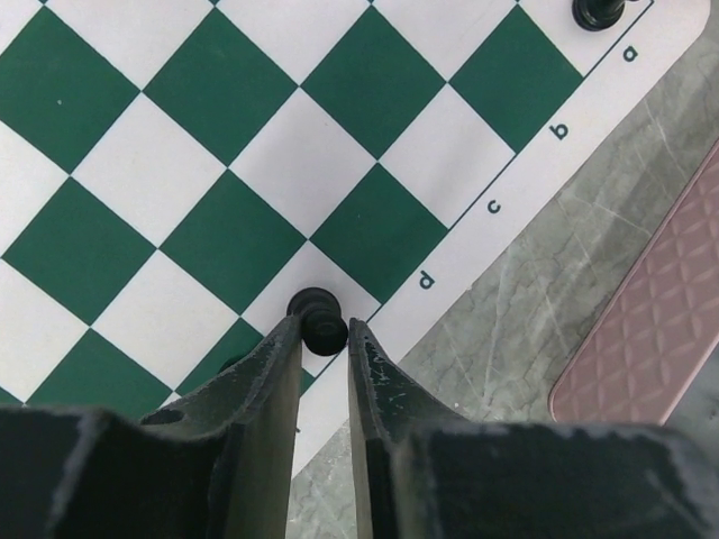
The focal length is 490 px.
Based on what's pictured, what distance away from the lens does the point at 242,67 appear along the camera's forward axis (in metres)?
0.162

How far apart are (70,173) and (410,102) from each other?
0.119 metres

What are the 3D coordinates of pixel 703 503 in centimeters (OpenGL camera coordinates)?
(2.2, -1.5, -3.1)

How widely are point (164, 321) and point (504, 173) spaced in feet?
0.443

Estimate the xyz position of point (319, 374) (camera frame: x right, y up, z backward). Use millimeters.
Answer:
(-15, -40, -182)

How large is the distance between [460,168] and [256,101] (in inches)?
2.98

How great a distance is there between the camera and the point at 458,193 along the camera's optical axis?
0.588 ft

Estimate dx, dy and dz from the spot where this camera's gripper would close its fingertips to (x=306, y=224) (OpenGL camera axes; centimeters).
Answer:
(-0.9, 3.5, -2.4)

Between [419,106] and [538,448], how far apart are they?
15.6 centimetres

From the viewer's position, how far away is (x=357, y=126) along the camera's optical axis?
0.559 feet

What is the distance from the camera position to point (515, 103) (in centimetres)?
17.7

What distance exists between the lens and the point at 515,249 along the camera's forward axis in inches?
7.35

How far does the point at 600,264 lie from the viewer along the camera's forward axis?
7.59 inches

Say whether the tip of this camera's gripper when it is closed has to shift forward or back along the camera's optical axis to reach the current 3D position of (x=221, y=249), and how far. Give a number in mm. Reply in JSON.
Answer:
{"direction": "forward", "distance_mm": 21}

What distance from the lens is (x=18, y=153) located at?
0.156m

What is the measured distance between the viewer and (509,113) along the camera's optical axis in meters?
0.177

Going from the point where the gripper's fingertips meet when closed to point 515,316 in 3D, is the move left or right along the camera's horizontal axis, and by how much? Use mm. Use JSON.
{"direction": "right", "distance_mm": 71}

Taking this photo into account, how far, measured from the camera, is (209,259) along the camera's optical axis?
0.557 feet

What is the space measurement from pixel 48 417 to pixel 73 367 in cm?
15.9

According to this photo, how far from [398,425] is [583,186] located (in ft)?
0.490

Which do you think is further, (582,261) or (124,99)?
(582,261)

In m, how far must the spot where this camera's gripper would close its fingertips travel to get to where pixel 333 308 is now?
0.022

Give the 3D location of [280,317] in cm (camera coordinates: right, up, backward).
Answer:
(-2.9, -1.7, -17.7)

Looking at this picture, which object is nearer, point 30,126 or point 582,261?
point 30,126

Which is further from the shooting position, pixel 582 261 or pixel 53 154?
pixel 582 261
